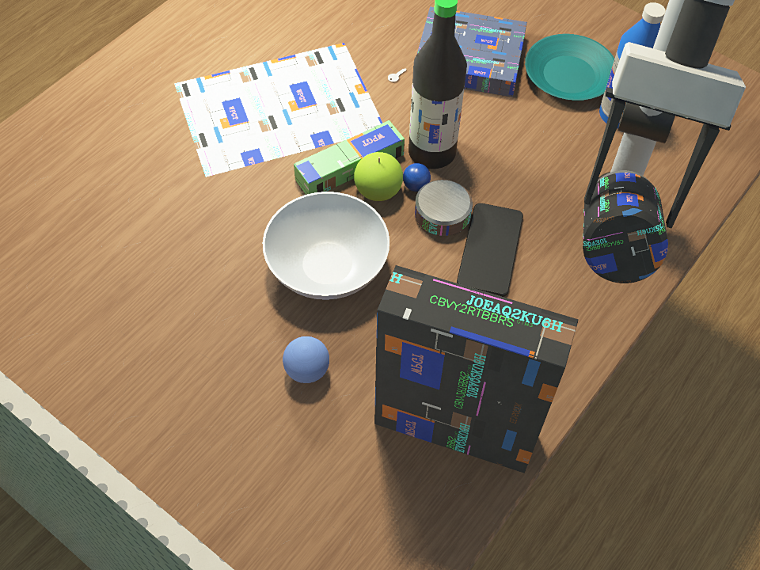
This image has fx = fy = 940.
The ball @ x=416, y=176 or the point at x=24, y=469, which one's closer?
The point at x=24, y=469.

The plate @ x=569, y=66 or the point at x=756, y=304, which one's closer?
The plate @ x=569, y=66.

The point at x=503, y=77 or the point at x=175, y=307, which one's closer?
The point at x=175, y=307.

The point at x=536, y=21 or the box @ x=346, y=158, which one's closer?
The box @ x=346, y=158.

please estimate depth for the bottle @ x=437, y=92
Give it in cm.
133 centimetres.

